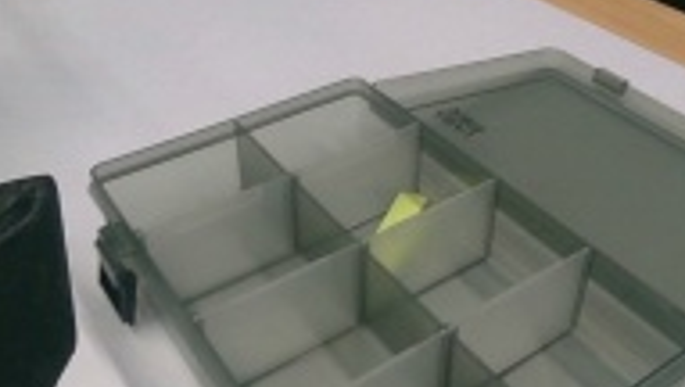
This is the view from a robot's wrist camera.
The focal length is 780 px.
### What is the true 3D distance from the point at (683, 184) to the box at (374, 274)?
0.170m

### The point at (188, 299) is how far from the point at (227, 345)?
I get 0.052m.

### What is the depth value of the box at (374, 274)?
Around 0.271m.

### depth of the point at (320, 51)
Close to 0.470m.

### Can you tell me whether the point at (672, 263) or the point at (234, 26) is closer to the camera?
Going with the point at (672, 263).

